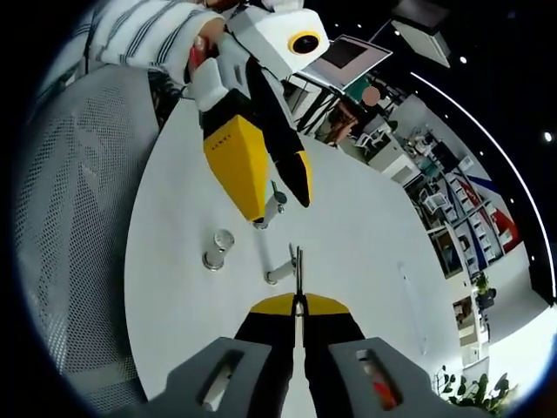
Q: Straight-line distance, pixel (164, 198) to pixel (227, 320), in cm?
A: 17.2 cm
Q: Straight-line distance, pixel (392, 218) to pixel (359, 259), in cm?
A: 32.9 cm
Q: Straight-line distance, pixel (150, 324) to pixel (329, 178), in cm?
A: 47.3 cm
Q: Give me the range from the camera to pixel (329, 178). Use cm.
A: 47.0 cm
